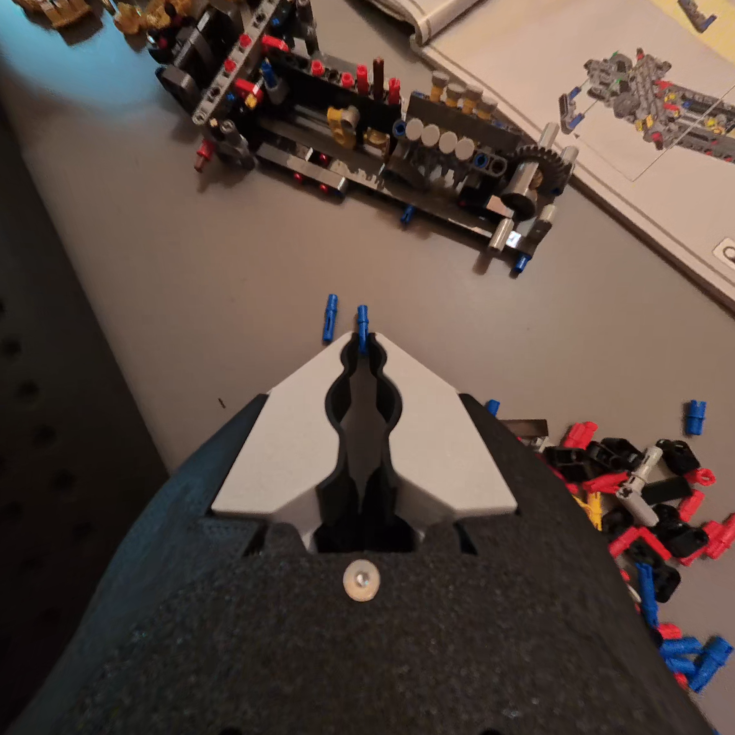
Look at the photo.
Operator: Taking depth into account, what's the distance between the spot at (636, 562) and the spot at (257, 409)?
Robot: Approximately 16.9 cm.
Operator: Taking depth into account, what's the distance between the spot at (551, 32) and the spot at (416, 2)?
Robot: Approximately 8.2 cm.
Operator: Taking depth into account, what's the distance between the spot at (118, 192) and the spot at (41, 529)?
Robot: Approximately 17.3 cm.
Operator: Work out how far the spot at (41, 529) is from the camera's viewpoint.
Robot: Looks like 12.4 cm.
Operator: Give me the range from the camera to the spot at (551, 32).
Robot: Depth: 18.2 cm.
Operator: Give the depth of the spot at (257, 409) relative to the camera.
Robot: I'd estimate 9.0 cm.
